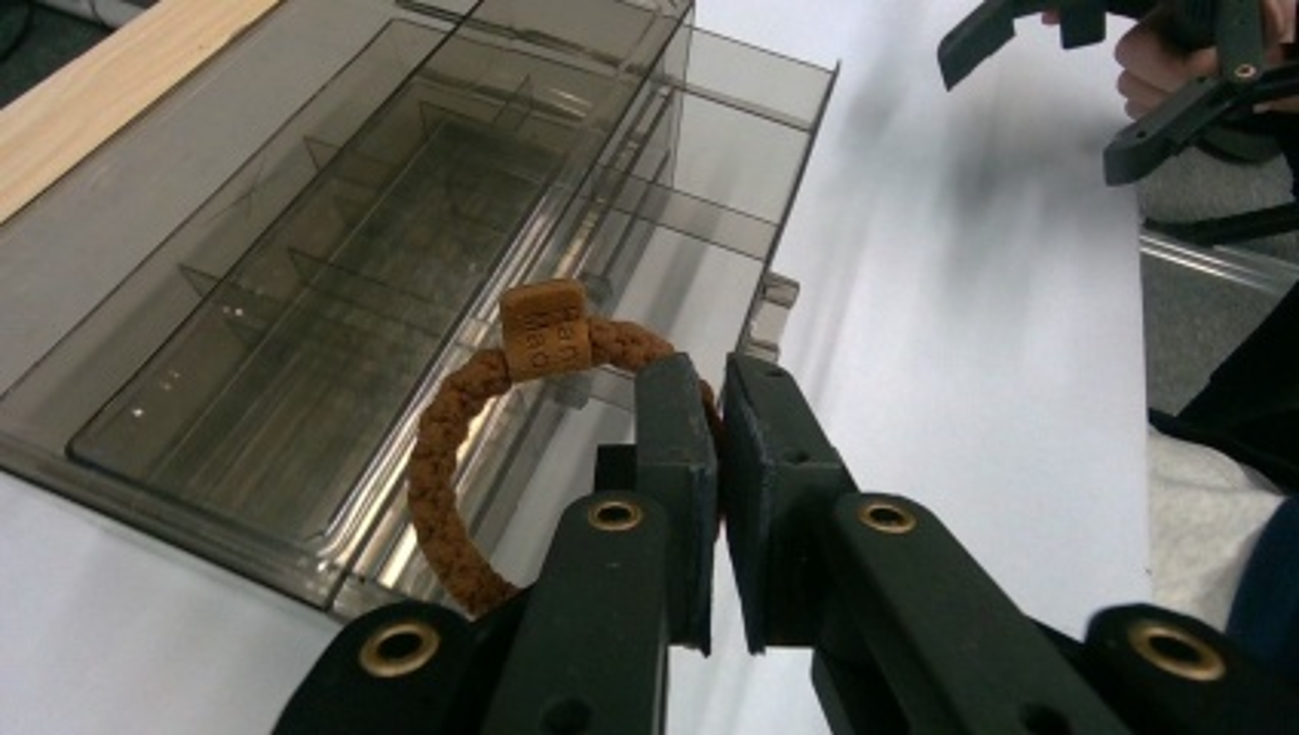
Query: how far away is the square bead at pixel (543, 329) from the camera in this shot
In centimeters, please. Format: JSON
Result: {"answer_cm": 10.1}
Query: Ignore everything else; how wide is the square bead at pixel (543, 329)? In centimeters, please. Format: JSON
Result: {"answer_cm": 1.2}
